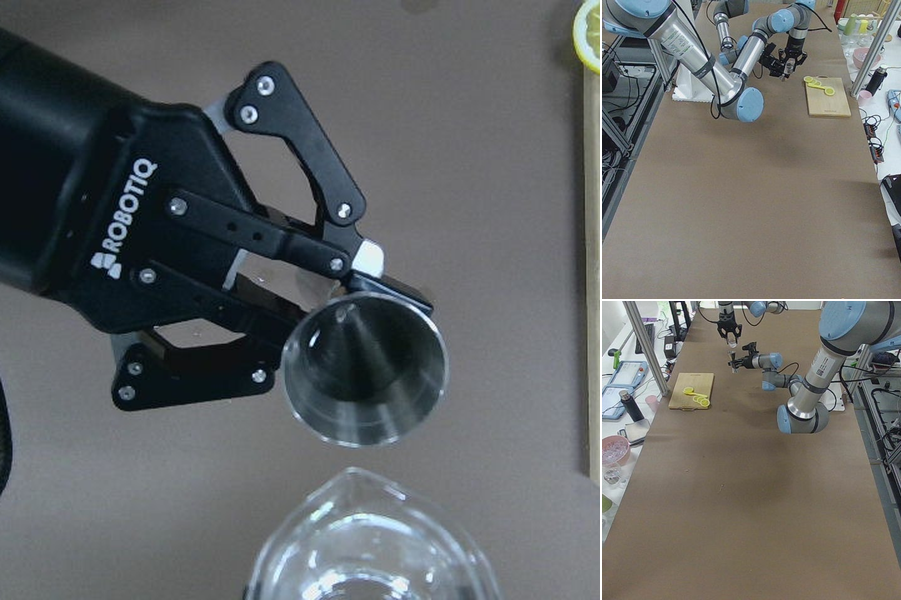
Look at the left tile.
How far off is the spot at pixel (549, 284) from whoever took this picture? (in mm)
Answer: About 391 mm from the camera.
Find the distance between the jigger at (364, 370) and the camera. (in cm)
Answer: Maybe 19.4 cm.
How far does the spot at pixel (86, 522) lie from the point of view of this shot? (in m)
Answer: The spot at pixel (86, 522) sits about 0.434 m away.
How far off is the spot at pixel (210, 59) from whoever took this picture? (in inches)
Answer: I'd say 16.2 in.
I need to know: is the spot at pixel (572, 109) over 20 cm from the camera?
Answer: Yes
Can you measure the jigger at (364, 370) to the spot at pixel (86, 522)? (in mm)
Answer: They're about 332 mm apart.
